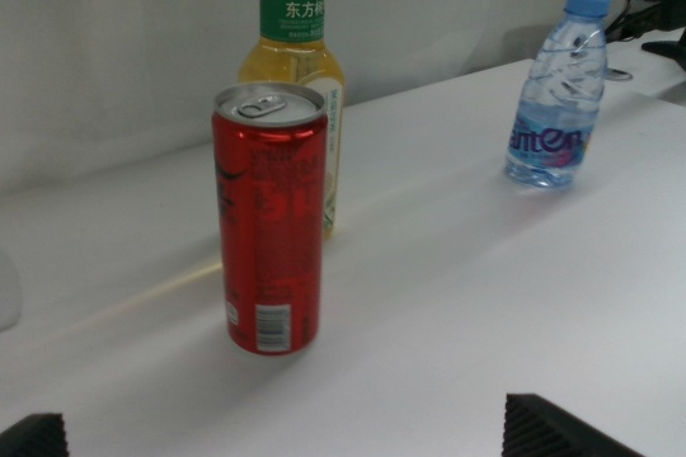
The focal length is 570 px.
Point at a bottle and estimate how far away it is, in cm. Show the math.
Pixel: (562, 94)
Edges: (526, 82), (600, 100)
Size in the image = √((600 - 526)² + (100 - 82)²) = 76 px
True size ≈ 5.8 cm
Depth = focal length × true size / size in the image = 570 × 5.8 / 76 = 43.5 cm
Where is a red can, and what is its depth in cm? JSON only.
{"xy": [271, 122], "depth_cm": 24.2}
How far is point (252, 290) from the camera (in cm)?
29.7
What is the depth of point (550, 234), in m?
0.42
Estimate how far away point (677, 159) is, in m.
0.52
